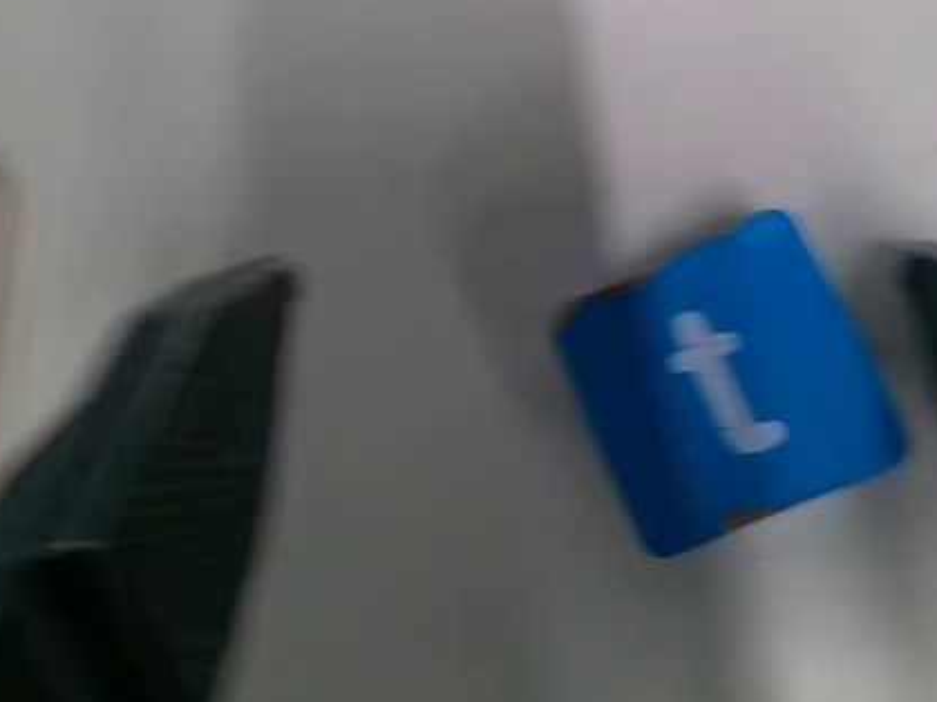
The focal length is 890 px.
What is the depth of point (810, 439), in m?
0.10
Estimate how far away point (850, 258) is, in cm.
10.8
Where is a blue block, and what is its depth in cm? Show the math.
Location: (730, 387)
Opposite edges: (598, 444), (854, 327)
Size in the image = sqrt((854 - 598)^2 + (444 - 327)^2) = 281 px
Physical size ≈ 3.1 cm
Distance = focal length * physical size / size in the image = 890 * 3.1 / 281 = 9.8 cm
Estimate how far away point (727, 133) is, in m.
0.11
